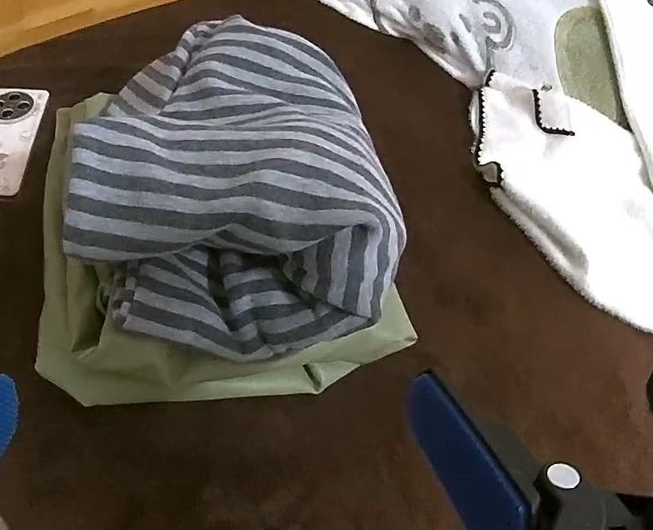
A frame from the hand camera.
**Question:** Report the depth value at the brown bedspread near [284, 506].
**Answer:** 31.2 cm

**Question:** Which is the more distant of the folded green garment near [204, 379] and pixel [147, 224]?
**Answer:** the folded green garment near [204, 379]

**Question:** What's the camera depth reading for the striped grey garment near [228, 196]?
**Answer:** 24.7 cm

